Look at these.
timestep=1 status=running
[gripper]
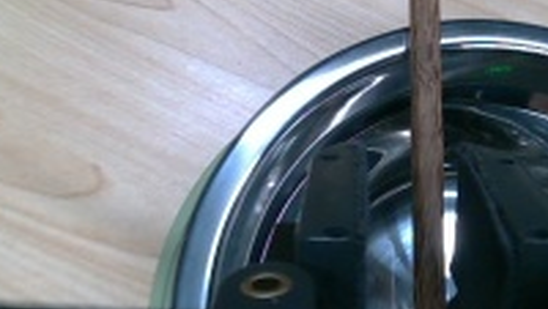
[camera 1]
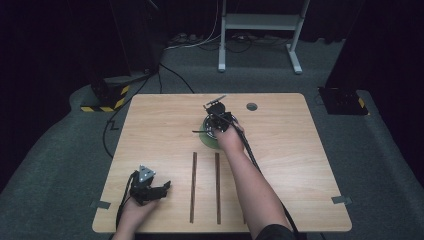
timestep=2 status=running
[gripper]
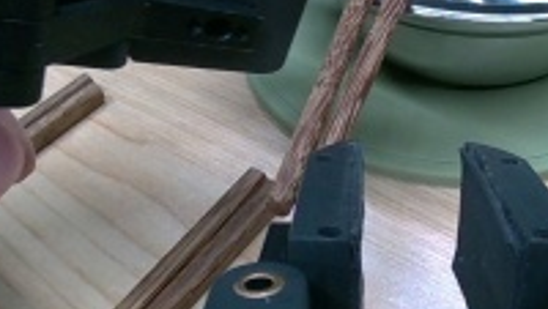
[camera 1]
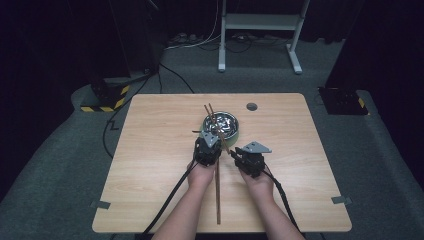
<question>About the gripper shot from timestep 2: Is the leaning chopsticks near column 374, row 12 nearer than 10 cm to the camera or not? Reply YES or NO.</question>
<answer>NO</answer>
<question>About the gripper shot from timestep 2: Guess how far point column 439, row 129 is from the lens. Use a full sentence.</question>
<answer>The camera sees point column 439, row 129 at a depth of 18.0 cm.</answer>
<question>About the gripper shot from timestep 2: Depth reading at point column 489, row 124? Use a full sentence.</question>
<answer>The z-distance from the camera to point column 489, row 124 is 17.8 cm.</answer>
